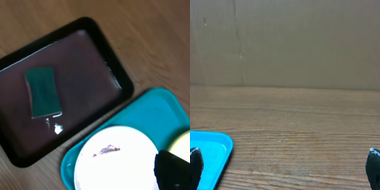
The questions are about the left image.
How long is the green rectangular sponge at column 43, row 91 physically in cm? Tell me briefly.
I make the green rectangular sponge at column 43, row 91 about 9.7 centimeters.
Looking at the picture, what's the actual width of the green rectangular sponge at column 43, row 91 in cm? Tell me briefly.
It's about 5.0 centimeters across.
